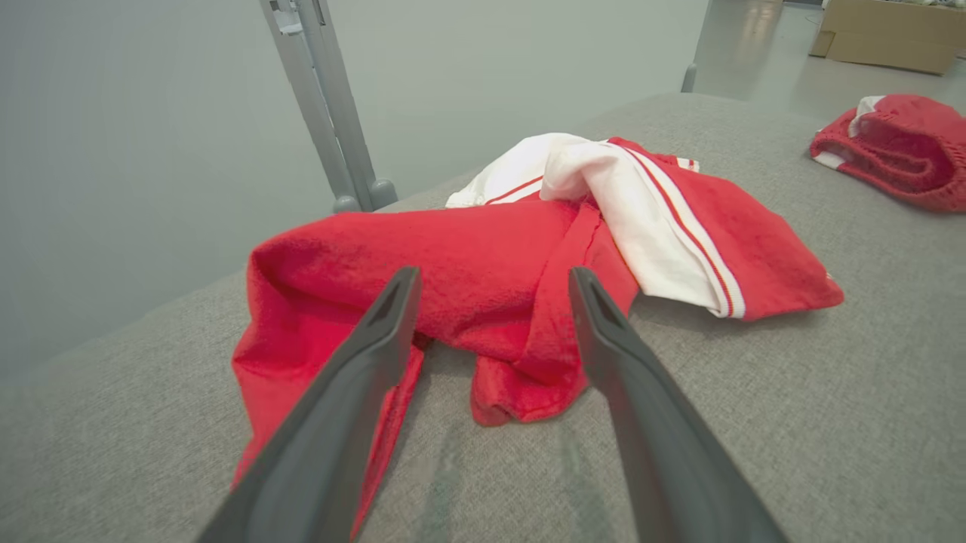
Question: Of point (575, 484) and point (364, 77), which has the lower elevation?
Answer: Point (575, 484) is lower.

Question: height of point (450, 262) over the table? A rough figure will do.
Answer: Its height is 61 millimeters.

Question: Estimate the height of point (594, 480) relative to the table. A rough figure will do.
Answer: It's 0 millimeters up.

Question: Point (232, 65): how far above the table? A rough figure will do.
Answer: It's 93 millimeters up.

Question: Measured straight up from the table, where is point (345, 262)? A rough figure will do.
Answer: It's 68 millimeters up.

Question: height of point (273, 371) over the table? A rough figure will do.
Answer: Its height is 27 millimeters.

